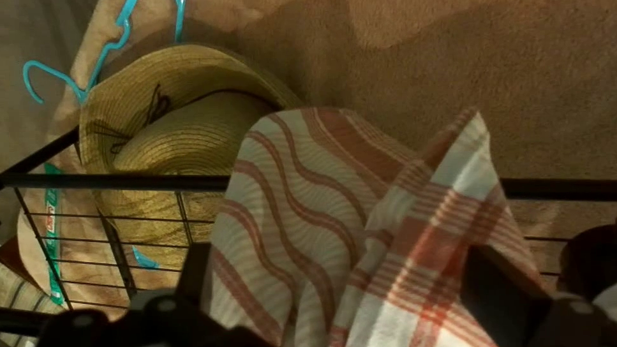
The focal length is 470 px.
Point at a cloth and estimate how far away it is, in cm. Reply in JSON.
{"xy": [355, 215], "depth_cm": 26.3}
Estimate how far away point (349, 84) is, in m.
0.452
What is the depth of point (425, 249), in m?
0.191
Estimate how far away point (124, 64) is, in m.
0.510
